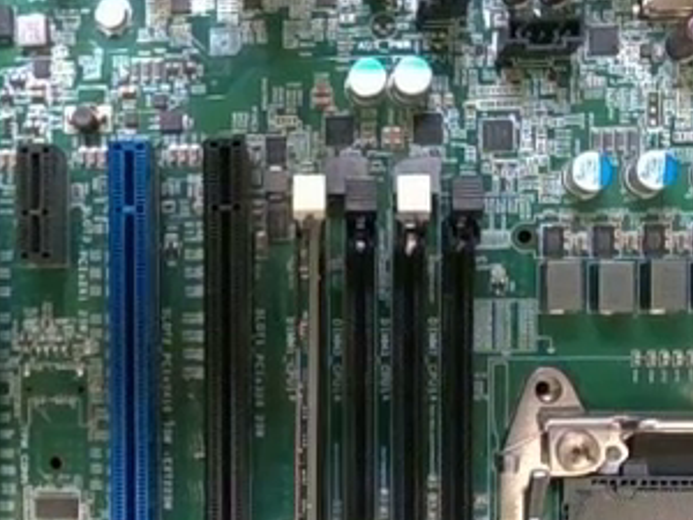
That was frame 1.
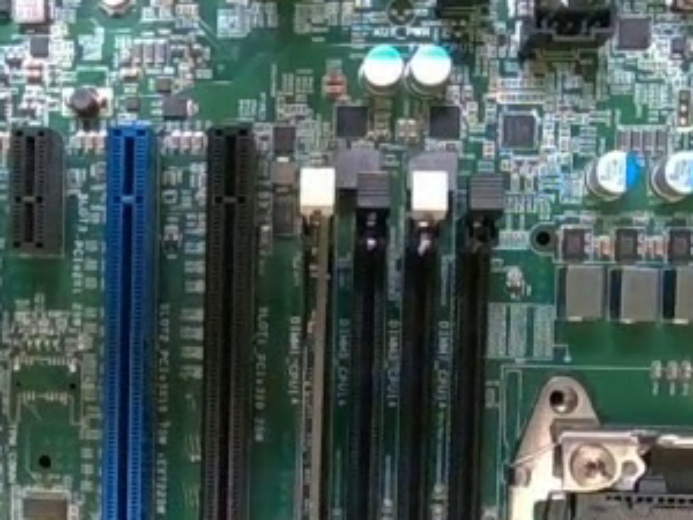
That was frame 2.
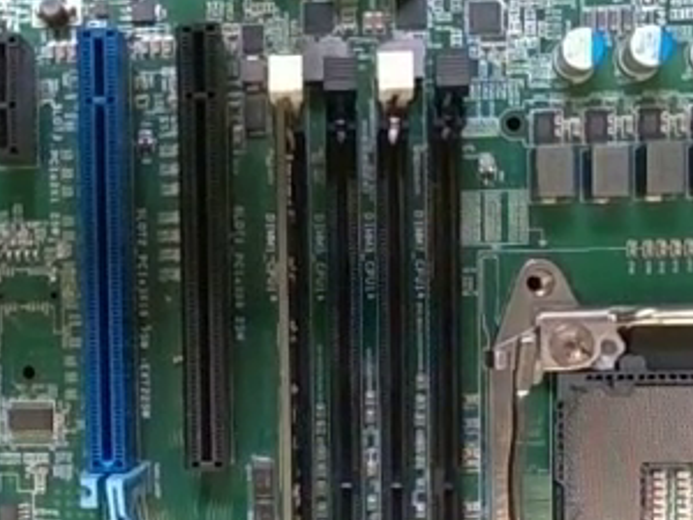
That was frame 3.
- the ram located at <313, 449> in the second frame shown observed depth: 18 centimeters
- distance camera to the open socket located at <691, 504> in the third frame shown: 19 centimeters
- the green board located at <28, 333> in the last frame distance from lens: 19 centimeters
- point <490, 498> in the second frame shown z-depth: 19 centimeters
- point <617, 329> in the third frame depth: 19 centimeters
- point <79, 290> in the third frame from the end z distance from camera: 20 centimeters
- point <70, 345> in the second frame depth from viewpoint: 19 centimeters
